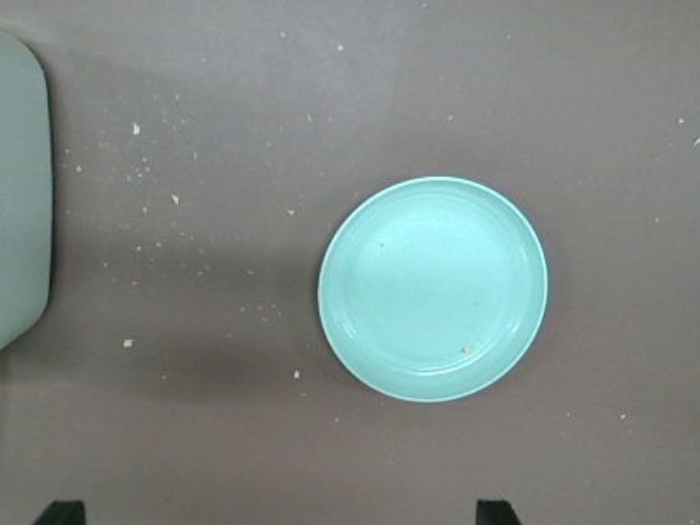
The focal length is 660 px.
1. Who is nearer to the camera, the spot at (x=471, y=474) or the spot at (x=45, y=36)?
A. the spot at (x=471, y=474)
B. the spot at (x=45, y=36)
B
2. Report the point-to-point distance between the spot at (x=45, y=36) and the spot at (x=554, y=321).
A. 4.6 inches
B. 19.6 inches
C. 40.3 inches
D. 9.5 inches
B
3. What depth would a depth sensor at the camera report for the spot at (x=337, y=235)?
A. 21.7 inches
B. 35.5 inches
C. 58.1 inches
A
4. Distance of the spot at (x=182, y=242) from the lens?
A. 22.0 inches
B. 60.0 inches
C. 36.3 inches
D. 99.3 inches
A
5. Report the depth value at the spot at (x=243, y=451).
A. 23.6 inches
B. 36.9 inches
A
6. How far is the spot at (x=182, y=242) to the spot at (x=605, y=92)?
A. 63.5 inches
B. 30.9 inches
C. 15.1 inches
C
